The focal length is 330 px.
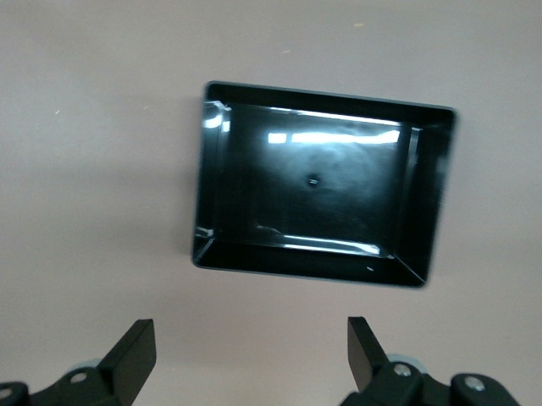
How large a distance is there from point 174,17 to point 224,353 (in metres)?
0.55

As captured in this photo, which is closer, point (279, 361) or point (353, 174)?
point (353, 174)

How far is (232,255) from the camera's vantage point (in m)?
0.50

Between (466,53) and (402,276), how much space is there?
1.132 ft

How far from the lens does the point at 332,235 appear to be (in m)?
0.53

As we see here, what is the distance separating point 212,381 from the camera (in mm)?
579

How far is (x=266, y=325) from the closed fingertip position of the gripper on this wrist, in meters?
0.42

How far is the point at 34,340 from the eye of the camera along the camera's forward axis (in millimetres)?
570

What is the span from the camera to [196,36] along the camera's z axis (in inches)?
19.22

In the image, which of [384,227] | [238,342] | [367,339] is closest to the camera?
[367,339]

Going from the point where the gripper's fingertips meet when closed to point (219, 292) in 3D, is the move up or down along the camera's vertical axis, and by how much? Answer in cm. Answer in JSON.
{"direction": "down", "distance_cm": 8.9}

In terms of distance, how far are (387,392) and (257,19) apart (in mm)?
513

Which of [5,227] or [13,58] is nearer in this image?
[13,58]

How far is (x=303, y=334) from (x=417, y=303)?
0.658ft

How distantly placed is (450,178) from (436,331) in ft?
0.86

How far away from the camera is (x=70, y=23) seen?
0.49 meters

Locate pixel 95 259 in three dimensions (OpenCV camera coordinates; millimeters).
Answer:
(-299, 92, 546)

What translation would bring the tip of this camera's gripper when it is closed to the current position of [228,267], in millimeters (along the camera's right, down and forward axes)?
(-52, 28, 292)

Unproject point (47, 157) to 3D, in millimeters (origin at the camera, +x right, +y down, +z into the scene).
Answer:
(-362, -75, 521)

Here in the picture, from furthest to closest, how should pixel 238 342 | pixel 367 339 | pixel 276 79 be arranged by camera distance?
pixel 238 342 > pixel 276 79 > pixel 367 339

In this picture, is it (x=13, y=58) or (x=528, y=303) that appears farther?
(x=528, y=303)

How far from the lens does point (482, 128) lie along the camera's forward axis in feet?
1.65

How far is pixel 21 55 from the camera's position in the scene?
1.630 feet

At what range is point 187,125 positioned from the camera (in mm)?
510

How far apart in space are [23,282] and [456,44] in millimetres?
794

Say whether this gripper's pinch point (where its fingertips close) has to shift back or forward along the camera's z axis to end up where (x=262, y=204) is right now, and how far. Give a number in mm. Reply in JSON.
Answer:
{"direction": "forward", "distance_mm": 363}

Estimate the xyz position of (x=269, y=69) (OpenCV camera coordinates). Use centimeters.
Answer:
(-0.5, -20.4, 49.4)
